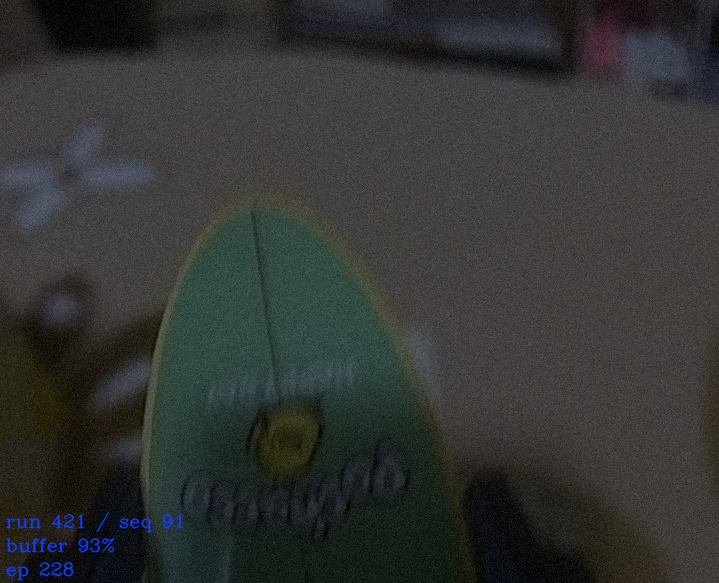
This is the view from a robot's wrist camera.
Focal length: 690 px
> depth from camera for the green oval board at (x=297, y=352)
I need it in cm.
11.9 cm
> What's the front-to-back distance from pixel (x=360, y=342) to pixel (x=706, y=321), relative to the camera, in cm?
13.5 cm
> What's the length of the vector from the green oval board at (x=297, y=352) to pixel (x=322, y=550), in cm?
3.5 cm
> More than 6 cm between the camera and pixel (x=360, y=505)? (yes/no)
Yes
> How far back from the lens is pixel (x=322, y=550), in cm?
10.5 cm
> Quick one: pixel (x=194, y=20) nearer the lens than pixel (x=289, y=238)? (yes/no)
No
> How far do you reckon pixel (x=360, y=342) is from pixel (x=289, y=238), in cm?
2.5 cm
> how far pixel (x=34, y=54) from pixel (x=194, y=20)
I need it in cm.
27.0 cm
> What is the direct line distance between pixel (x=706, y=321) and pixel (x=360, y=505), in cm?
20.6 cm
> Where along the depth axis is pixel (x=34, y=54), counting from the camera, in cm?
98.1 cm
